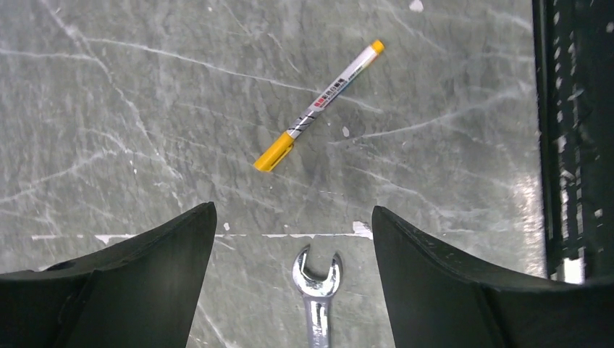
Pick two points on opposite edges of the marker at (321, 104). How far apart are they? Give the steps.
True span ≈ 14.1 cm
Opposite edges: (259, 170), (381, 43)
Apparent span = √((381 - 259)² + (170 - 43)²) = 176 px
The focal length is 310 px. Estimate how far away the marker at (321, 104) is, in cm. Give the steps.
Distance = focal length · true span / apparent span = 310 · 14.1 / 176 = 24.8 cm
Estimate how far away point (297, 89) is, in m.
0.266
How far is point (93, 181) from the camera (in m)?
0.349
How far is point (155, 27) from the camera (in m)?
0.308
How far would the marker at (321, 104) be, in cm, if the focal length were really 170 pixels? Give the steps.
Distance = focal length · true span / apparent span = 170 · 14.1 / 176 = 13.6 cm
